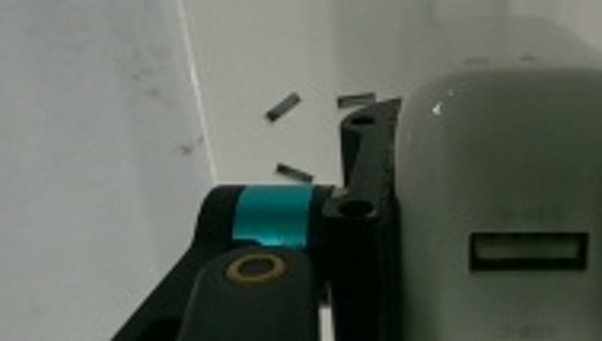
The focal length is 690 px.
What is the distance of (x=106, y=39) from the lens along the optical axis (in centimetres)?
16.5

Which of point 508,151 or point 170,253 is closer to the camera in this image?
point 508,151

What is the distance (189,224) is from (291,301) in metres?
0.109

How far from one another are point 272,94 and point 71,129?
58mm

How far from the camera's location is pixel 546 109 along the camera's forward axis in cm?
7.6

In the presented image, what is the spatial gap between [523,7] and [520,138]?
2.45 inches

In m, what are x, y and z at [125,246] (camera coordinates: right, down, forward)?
(-0.041, 0.018, 0.179)

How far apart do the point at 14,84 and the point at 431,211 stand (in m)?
0.120

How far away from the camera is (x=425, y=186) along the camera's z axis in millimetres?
81

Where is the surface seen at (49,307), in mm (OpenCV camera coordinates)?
(-60, 33, 184)

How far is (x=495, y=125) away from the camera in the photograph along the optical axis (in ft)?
0.252

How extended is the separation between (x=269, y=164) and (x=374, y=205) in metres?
0.062

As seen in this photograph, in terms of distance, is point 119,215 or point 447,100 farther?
point 119,215

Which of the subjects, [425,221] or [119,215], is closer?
[425,221]

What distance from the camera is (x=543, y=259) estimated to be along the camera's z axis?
0.081 meters

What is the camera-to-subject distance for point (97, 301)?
18.3 cm

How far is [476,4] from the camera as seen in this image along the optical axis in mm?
130

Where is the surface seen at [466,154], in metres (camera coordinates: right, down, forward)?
(0.019, -0.002, 0.078)

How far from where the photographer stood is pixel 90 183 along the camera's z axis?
175mm

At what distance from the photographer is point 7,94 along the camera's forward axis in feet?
0.559

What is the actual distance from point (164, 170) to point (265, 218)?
8.7cm
